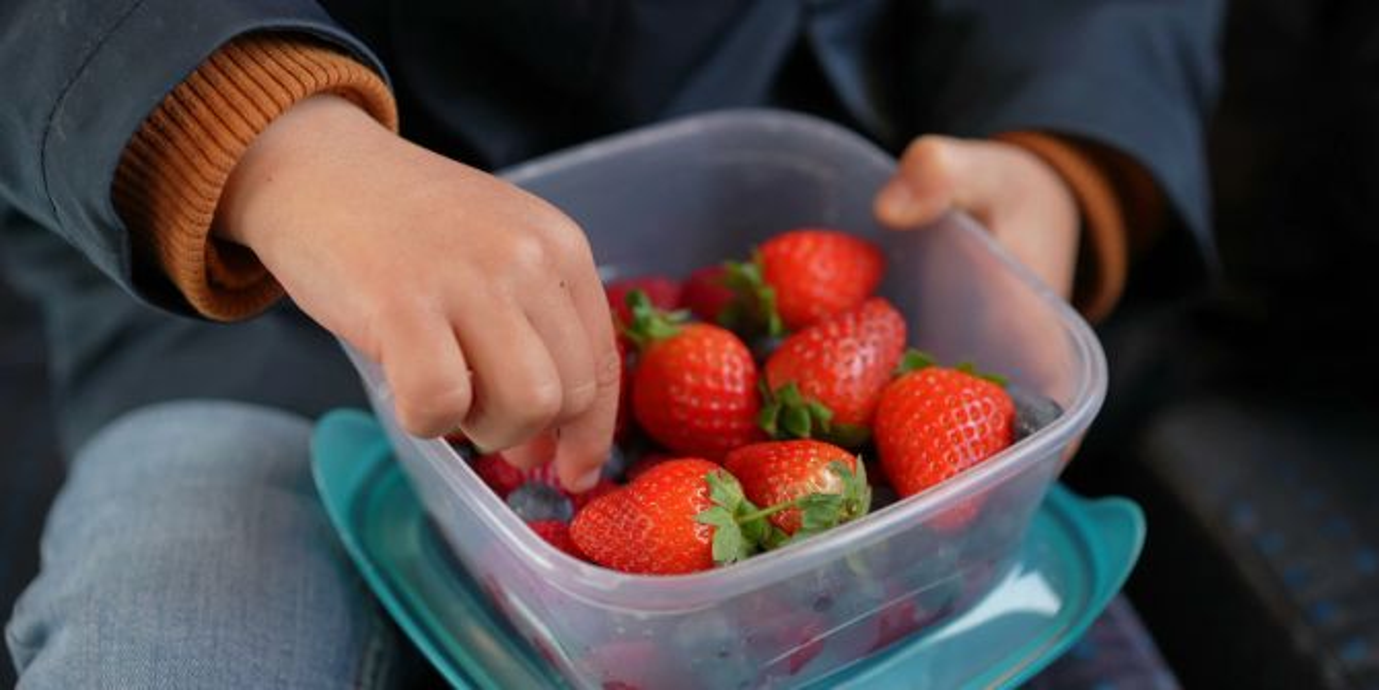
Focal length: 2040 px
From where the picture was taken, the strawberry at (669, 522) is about 43.3 cm away.
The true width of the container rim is 13.0 cm.
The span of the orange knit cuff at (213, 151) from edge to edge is 6.0 cm.
